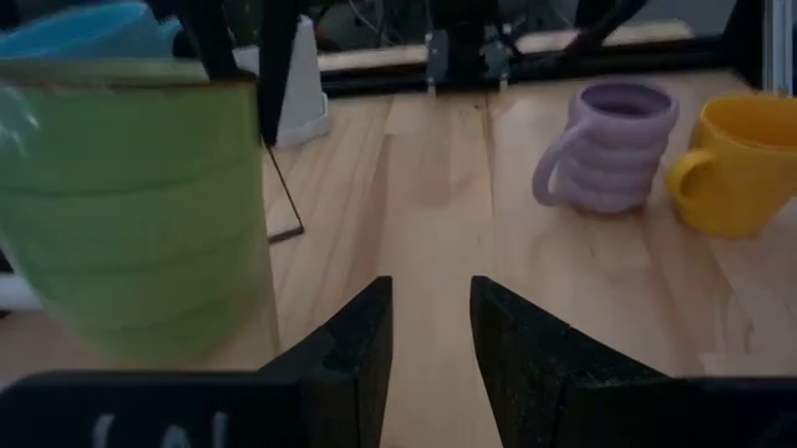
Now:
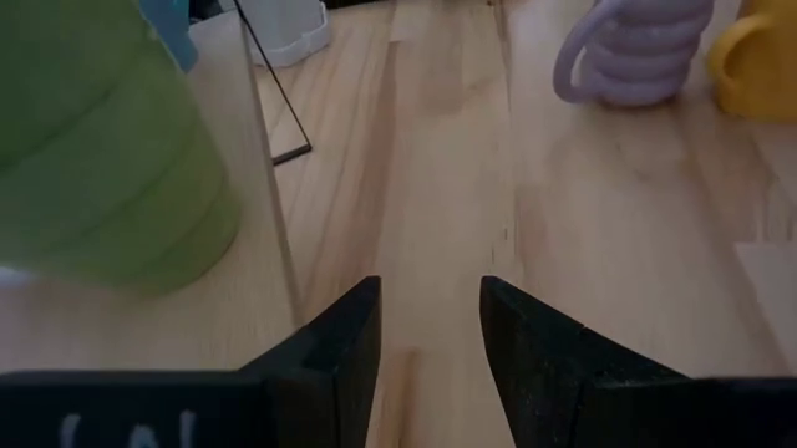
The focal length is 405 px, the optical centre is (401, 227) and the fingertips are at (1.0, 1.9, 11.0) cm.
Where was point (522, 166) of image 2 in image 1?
[503, 261]
